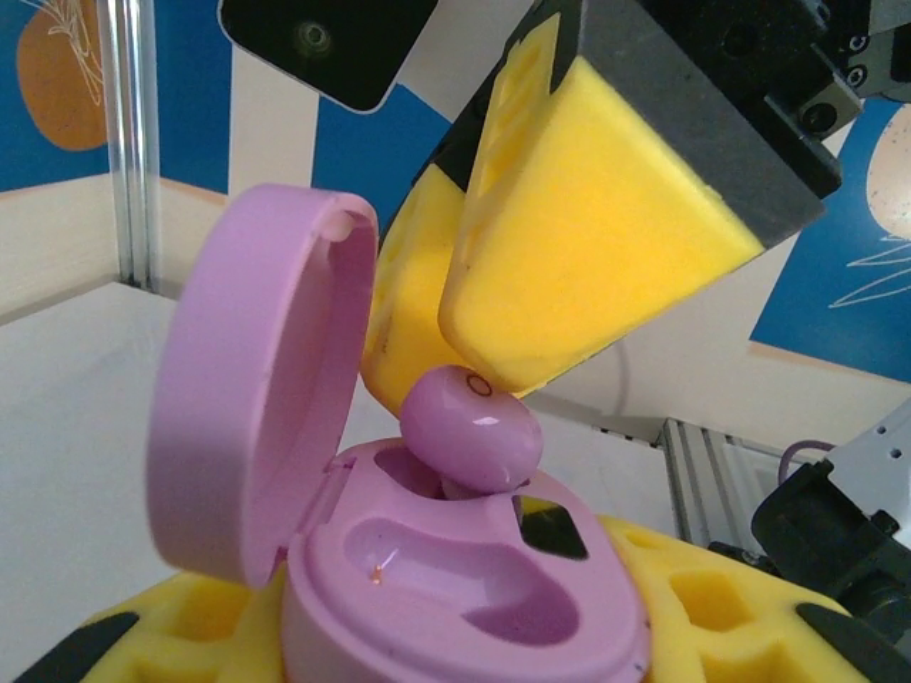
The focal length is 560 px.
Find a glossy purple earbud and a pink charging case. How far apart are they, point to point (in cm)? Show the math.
Glossy purple earbud: pixel (470, 430), depth ≈ 7.1 cm
Pink charging case: pixel (375, 555), depth ≈ 6.0 cm
Offset across the image ≈ 1.6 cm
Depth offset = 7.1 - 6.0 = 1.1 cm
Total distance = √(offset across the image² + depth offset²) = √(1.6² + 1.1²) = 1.9 cm
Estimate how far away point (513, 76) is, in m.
0.10
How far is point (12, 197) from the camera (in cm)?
57.7
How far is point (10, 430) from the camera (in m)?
0.45
